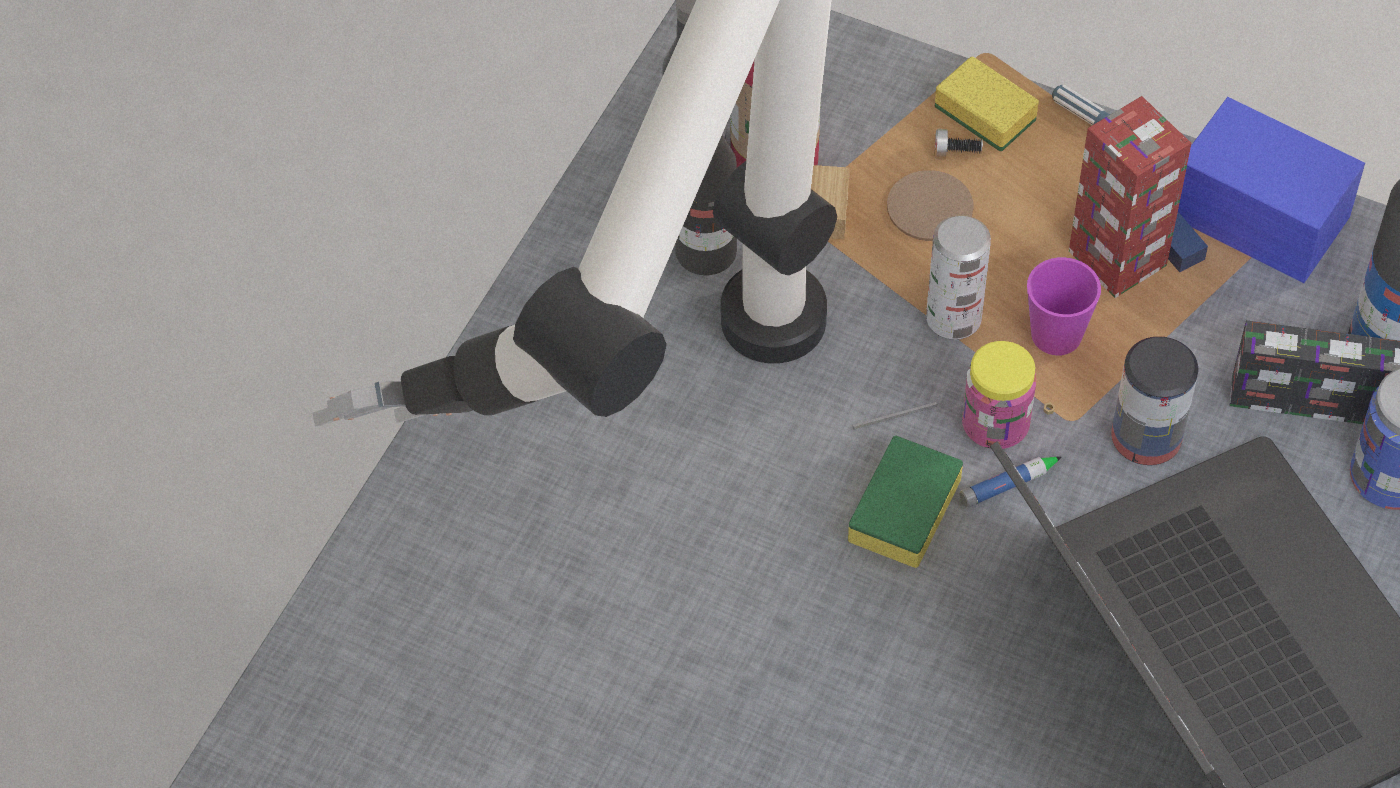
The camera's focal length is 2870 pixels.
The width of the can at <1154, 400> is 0.07 metres.
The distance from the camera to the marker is 2.64 metres.
